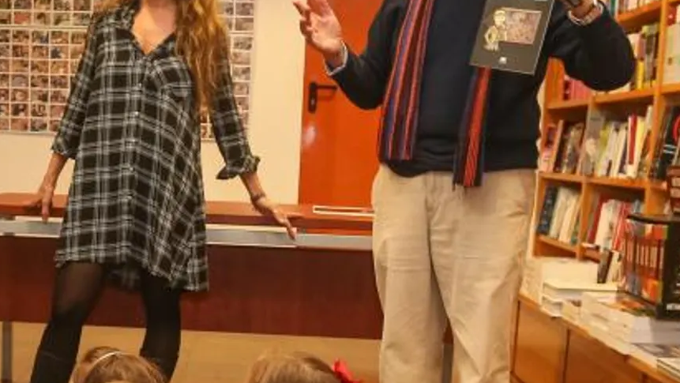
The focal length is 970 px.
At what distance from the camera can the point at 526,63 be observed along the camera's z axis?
7.17 ft

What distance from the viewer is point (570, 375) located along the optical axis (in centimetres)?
359

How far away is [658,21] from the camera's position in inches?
164

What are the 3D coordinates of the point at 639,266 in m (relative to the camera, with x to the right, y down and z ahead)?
(0.89, 0.23, 3.04)

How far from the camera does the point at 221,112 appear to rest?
110 inches

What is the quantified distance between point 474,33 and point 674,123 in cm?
170

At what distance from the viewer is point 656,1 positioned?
4.02 m

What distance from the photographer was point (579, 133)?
15.6 feet

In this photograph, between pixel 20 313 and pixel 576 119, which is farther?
pixel 576 119

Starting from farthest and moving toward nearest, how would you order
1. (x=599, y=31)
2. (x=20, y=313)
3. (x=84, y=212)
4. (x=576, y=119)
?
(x=576, y=119)
(x=20, y=313)
(x=84, y=212)
(x=599, y=31)

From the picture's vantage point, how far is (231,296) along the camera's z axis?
11.6 ft

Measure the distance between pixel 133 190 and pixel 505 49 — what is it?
104cm

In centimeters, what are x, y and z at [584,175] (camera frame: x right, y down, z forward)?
(107, -7, 450)

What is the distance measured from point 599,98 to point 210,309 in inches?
80.3

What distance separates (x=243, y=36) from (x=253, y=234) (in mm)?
2249

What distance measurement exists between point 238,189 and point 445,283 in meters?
3.09

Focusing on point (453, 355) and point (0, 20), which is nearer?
point (453, 355)

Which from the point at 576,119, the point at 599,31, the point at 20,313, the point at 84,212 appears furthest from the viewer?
the point at 576,119

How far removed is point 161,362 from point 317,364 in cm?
108

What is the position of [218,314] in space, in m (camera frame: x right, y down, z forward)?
(-0.45, 0.46, 3.54)

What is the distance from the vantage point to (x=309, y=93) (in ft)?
17.7

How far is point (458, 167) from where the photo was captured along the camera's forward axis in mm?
2279

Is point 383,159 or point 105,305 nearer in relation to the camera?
point 383,159
